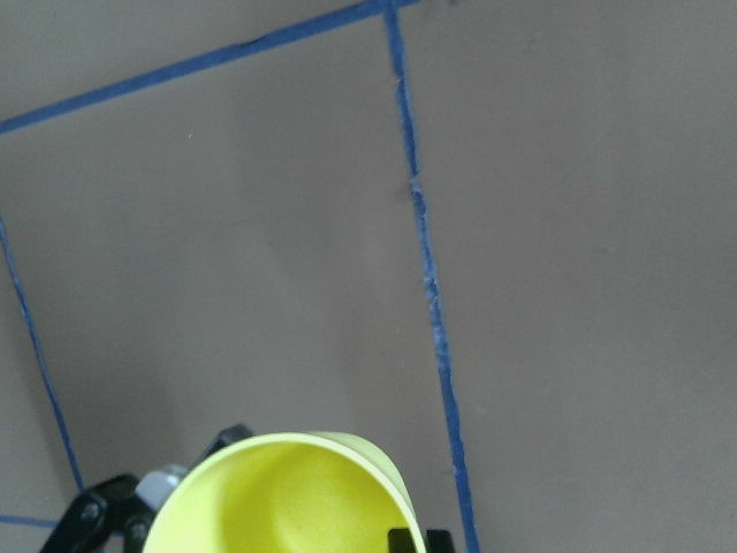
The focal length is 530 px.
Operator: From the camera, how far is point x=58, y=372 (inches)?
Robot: Estimated at 19.9 in.
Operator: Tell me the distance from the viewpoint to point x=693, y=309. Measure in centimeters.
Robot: 30.4 cm or so.
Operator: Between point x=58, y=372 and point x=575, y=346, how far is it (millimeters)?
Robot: 460 mm
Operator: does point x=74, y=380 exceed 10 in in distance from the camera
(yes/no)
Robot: Yes
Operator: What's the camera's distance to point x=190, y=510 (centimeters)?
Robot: Roughly 18.7 cm from the viewpoint.
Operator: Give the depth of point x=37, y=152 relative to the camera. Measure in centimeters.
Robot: Somewhere near 45.1 cm.
